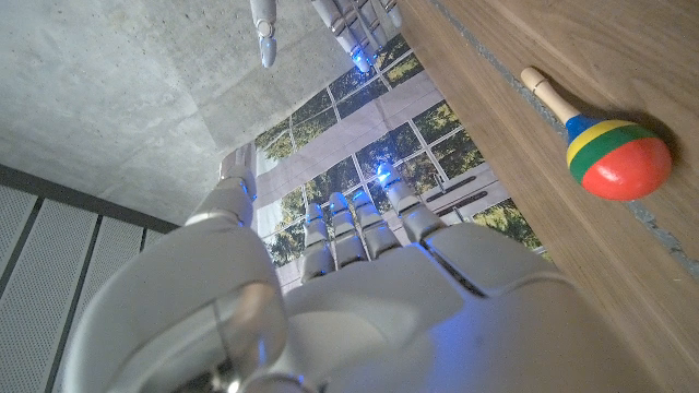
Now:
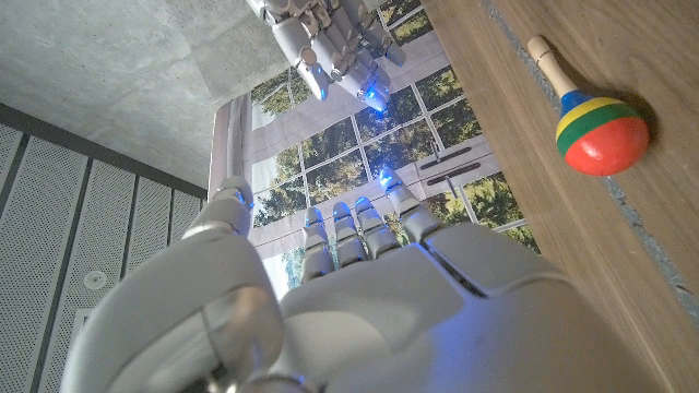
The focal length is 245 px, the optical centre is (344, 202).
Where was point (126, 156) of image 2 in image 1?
[134, 211]
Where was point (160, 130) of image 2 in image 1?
[167, 183]
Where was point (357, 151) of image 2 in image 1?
[361, 188]
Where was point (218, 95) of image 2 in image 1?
[224, 146]
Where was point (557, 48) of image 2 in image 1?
[552, 76]
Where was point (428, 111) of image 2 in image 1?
[428, 145]
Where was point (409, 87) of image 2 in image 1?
[406, 124]
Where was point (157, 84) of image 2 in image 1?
[166, 141]
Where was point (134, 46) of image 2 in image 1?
[146, 109]
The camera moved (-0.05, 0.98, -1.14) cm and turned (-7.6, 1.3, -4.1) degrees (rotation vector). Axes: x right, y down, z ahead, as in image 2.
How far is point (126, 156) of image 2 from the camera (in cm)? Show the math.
Same point in image 1: (134, 211)
Lens distortion: small
With the camera's turn undone = (134, 211) rotated by (7.6, -1.3, 4.1) degrees = (123, 163)
Disparity in y = 163 - 156 = 7 px, too small to triangulate
Estimated depth ≈ 126.8 cm
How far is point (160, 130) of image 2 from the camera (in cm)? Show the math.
Same point in image 1: (167, 183)
Lens distortion: small
With the camera's turn undone = (167, 183) rotated by (7.6, -1.3, 4.1) degrees = (157, 136)
Disparity in y = 136 - 130 = 6 px, too small to triangulate
Estimated depth ≈ 117.2 cm
